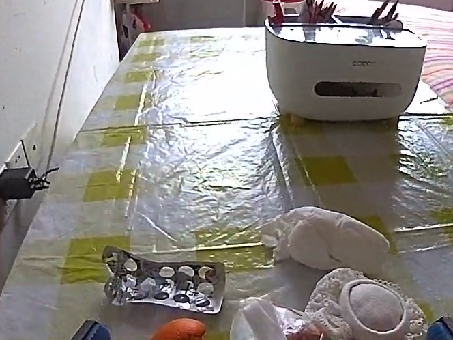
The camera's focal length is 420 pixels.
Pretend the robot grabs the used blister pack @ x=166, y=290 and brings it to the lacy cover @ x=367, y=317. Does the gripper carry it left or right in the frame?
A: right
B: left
A

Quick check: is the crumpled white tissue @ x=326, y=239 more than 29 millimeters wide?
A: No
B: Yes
B

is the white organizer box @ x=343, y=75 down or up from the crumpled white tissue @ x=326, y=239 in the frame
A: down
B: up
B

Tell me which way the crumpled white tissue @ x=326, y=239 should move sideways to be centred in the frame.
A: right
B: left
B

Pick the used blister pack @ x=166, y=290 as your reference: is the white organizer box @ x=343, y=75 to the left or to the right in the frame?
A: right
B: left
A

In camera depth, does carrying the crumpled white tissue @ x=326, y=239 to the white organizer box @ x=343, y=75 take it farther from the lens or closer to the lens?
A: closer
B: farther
B

